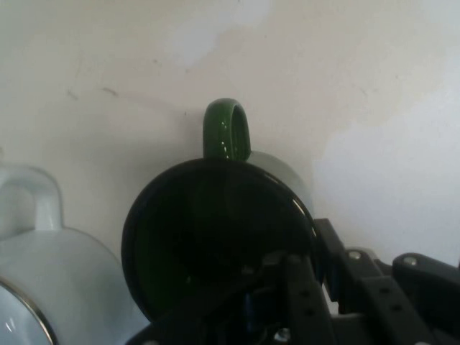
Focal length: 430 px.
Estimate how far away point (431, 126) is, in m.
0.257
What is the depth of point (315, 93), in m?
0.264
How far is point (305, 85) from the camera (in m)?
0.264
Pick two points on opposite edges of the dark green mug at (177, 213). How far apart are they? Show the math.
Actual size ≈ 7.1 cm
Opposite edges: (123, 237), (269, 174)
Size in the image = √((269 - 123)² + (237 - 174)²) = 159 px
